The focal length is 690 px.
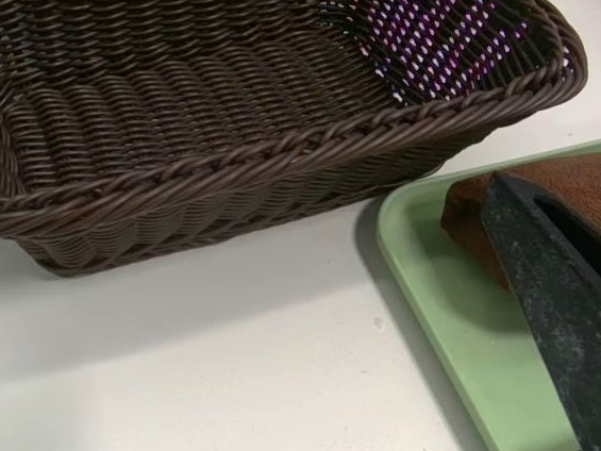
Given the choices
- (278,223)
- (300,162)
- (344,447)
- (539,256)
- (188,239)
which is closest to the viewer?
(539,256)

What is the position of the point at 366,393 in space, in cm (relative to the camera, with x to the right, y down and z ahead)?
(2.8, 7.6, 32.5)

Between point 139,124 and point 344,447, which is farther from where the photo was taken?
point 139,124

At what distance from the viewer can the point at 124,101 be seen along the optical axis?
39.6 cm

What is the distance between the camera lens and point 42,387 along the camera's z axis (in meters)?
0.299

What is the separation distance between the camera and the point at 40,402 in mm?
295

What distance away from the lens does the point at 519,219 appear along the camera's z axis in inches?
4.64

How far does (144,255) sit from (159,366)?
0.190 ft

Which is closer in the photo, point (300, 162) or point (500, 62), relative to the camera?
point (300, 162)

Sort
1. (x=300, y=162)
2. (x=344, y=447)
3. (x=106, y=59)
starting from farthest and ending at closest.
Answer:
(x=106, y=59)
(x=344, y=447)
(x=300, y=162)

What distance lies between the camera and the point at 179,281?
0.344 metres

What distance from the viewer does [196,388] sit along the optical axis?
0.312m

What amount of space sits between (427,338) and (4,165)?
230 mm

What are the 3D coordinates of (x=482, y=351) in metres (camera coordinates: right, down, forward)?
(0.083, 0.059, 0.345)

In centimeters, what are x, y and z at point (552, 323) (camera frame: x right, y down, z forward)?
(3.6, 1.4, 11.0)

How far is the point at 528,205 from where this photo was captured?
11.6 cm

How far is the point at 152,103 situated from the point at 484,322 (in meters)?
0.217

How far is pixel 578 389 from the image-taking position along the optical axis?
0.104 m

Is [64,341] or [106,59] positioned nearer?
[64,341]

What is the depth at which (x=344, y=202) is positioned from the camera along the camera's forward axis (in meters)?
0.383

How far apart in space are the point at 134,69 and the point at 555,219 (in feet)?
1.134

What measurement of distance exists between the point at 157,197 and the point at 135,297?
101 millimetres

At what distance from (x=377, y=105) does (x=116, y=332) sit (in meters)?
0.207
